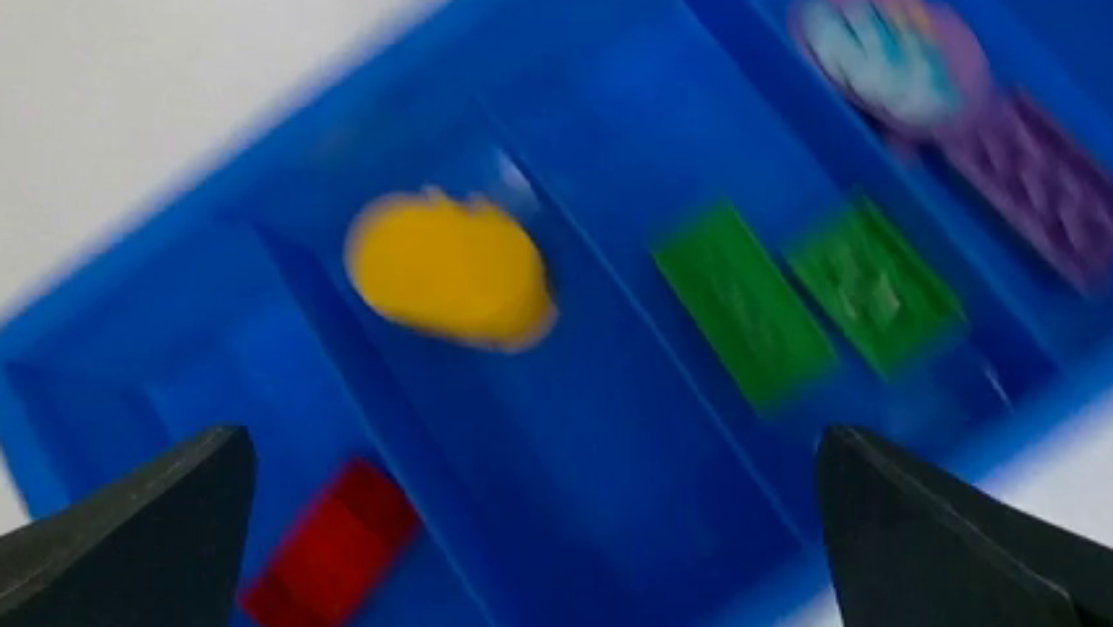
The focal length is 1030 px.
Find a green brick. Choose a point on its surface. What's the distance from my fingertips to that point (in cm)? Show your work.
Where the fingertips would meet: at (530, 457), depth ≈ 14.9 cm
Green brick: at (743, 301), depth ≈ 33.1 cm
Ahead = object depth - fingertip depth = 33.1 - 14.9 = 18.2 cm
Right of the fingertips ≈ 6.5 cm
Down from the fingertips ≈ -2.4 cm
Straight-line distance = √(ahead² + right² + down²) = √(18.2² + 6.5² + (-2.4)²) = 19.5 cm
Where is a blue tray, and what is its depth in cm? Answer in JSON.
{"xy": [615, 84], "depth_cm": 36.4}
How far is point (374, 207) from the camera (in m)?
0.36
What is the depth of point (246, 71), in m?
0.40
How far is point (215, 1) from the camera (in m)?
0.41
